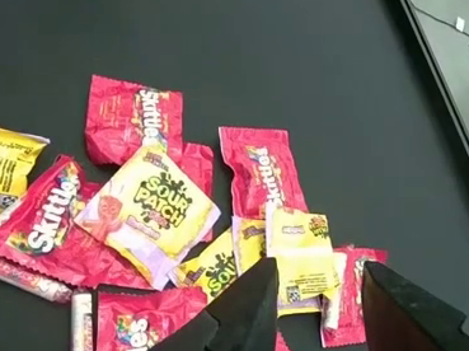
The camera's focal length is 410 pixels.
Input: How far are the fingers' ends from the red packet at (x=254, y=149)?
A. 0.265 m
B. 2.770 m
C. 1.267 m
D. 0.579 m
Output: A
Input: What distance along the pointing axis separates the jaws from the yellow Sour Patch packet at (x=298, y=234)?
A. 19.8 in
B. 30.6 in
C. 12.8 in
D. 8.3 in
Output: D
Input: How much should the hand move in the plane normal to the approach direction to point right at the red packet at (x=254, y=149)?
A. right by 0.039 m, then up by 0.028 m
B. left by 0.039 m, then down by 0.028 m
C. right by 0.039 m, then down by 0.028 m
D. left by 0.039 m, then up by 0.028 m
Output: B
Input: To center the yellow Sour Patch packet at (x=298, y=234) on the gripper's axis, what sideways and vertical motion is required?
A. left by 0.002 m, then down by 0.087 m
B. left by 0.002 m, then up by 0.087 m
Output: A
